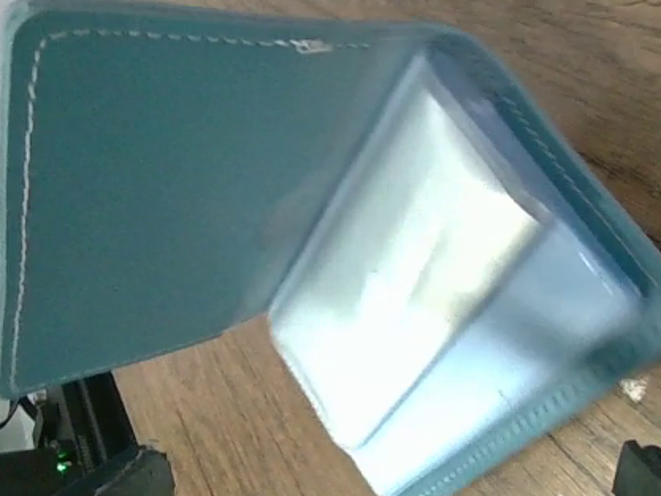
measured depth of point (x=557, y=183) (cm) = 10.8
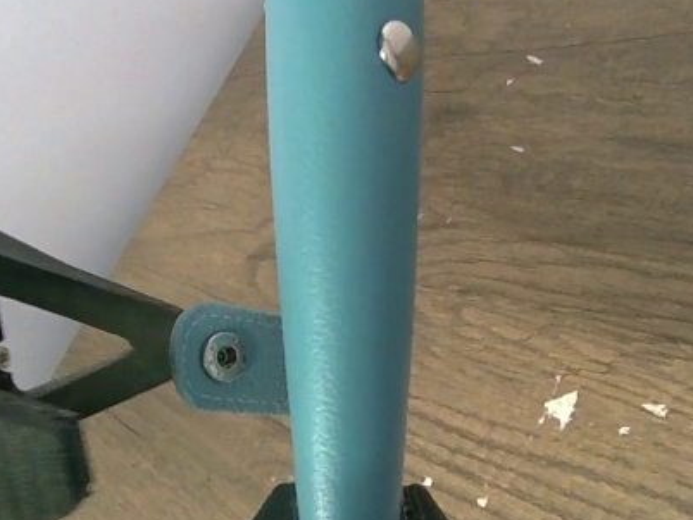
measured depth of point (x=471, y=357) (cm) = 36.0
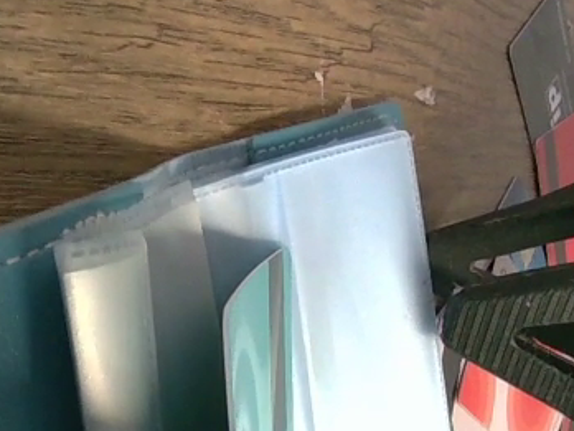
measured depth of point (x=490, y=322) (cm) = 15.0
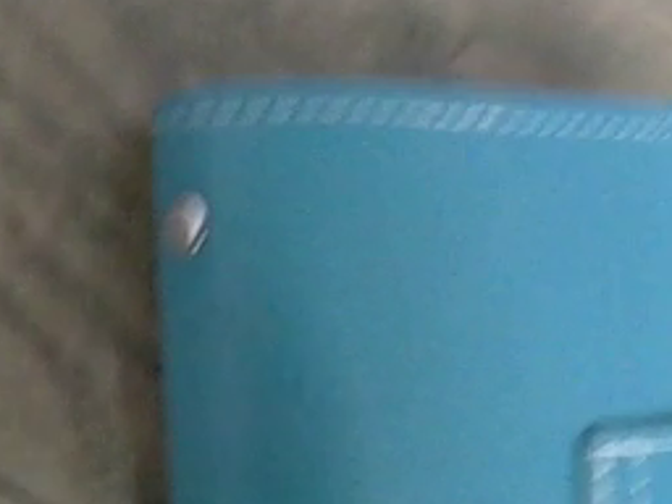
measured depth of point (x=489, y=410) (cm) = 12.6
